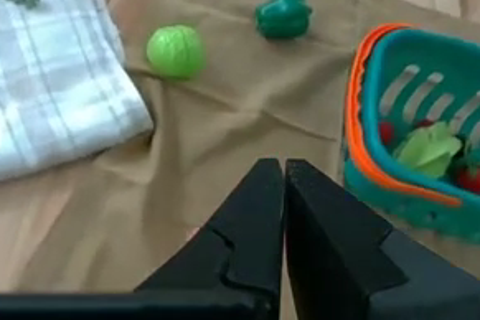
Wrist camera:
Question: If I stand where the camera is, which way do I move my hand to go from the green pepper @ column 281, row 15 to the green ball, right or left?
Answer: left

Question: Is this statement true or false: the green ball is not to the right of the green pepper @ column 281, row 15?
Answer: true

